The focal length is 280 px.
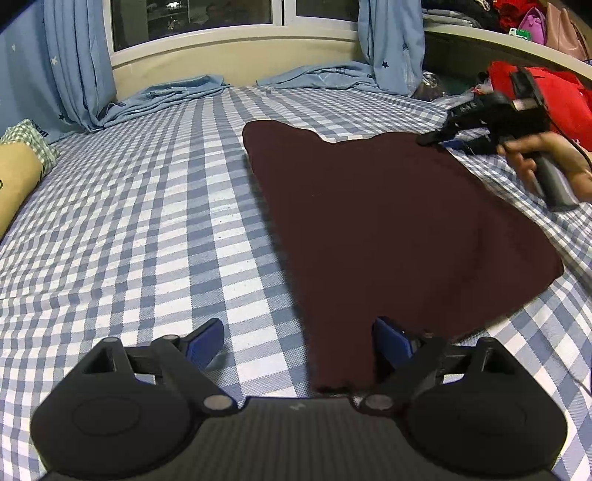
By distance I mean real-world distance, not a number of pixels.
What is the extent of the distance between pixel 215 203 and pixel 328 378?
242 millimetres

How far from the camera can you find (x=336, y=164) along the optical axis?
0.276m

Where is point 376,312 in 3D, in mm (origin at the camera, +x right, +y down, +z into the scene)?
(47, 33, 160)

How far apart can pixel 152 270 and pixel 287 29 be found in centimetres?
123.9

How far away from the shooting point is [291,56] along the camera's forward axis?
3.299 feet

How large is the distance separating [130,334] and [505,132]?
435 mm

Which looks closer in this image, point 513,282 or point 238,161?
point 513,282

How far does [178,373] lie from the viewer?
0.072 metres

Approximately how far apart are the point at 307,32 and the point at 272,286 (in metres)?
1.280

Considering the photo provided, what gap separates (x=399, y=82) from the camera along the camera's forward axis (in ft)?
2.942

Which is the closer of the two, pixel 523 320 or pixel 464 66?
pixel 523 320

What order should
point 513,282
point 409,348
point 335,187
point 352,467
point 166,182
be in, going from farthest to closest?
1. point 166,182
2. point 335,187
3. point 513,282
4. point 409,348
5. point 352,467

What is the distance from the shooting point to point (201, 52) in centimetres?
86.4

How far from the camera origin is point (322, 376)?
137 millimetres

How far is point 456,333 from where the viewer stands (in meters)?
0.150

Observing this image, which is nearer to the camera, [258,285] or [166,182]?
[258,285]

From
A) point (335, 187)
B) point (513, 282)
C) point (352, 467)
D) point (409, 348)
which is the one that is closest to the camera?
point (352, 467)

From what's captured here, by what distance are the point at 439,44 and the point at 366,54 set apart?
0.390m

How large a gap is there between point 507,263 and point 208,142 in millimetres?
499

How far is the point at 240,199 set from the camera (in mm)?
314

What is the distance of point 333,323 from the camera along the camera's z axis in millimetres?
157

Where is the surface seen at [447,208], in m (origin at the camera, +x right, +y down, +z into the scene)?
(0.137, -0.045, 0.224)

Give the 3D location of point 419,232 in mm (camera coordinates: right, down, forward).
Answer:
(97, -20, 207)
